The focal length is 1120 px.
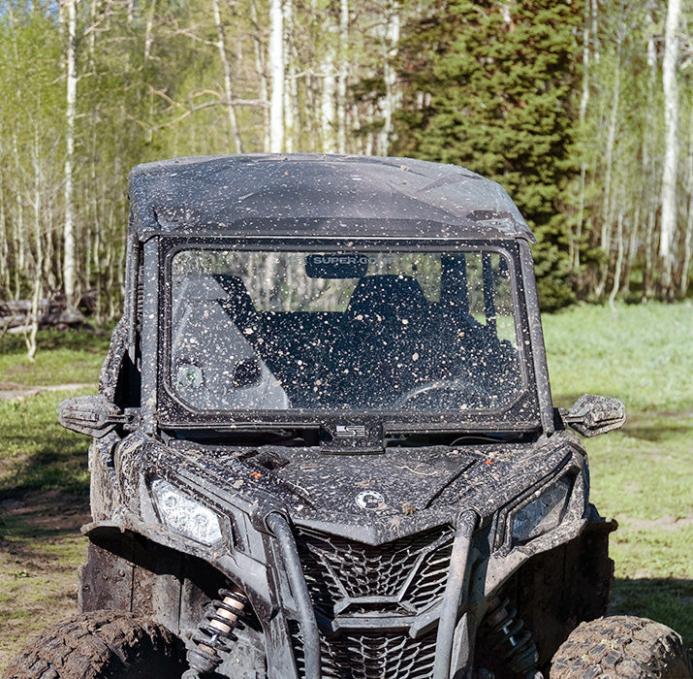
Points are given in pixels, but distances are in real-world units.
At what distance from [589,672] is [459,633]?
571 mm

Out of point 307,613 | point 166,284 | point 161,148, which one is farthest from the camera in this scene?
point 161,148

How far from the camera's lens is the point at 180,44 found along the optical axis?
4406 cm

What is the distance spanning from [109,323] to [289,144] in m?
6.03

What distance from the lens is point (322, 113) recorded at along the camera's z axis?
2738 cm

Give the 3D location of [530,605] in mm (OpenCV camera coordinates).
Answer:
(680, 982, 4117)

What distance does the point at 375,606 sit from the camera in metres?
3.34

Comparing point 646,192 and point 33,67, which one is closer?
point 33,67

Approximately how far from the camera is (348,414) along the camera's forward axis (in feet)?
13.4

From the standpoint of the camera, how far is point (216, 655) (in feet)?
11.9

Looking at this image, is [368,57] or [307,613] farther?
[368,57]

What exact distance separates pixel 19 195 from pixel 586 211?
19256 mm

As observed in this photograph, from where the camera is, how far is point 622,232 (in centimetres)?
3822

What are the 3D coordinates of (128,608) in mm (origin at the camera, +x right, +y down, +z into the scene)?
(-780, 962, 3988)

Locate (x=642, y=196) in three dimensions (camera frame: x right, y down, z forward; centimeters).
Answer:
(998, -483, 3766)

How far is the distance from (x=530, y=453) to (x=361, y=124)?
33.7 meters

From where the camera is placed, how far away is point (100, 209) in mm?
26422

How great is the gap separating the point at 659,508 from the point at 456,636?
6.82 meters

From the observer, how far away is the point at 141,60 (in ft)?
110

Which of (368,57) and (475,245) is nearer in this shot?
(475,245)

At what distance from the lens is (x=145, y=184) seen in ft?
15.7

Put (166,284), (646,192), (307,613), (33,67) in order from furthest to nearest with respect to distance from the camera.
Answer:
(646,192), (33,67), (166,284), (307,613)

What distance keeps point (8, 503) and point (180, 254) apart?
585 cm
